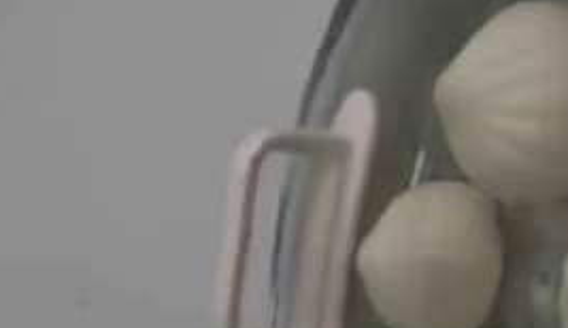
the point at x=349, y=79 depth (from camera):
36.8 centimetres
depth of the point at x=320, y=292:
37.0 centimetres
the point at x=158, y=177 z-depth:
55.6 centimetres
